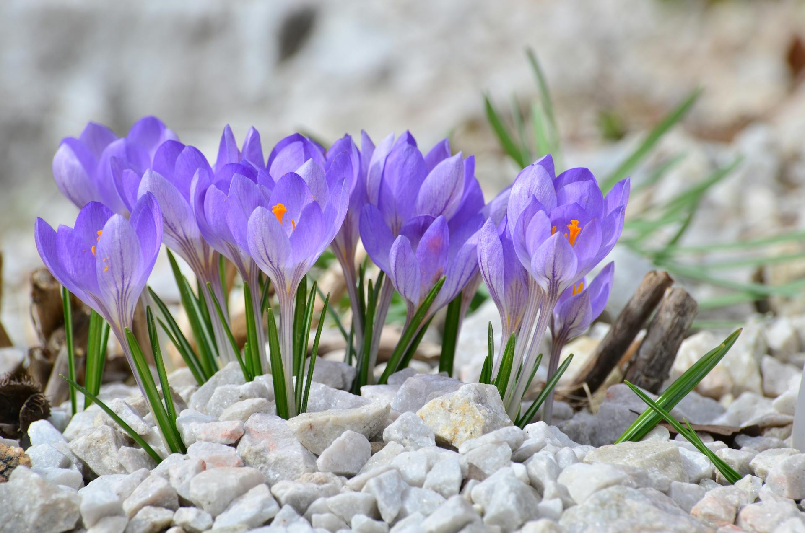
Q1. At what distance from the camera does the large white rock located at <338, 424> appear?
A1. Around 16.0 in

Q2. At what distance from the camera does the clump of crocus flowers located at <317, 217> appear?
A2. Around 15.7 in

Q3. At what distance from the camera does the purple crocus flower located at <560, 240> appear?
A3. Around 15.4 in

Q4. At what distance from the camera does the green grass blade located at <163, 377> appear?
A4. Around 16.5 in

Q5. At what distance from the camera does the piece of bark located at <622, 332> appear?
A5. Around 20.2 in

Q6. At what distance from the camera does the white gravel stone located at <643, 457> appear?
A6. Around 15.9 in

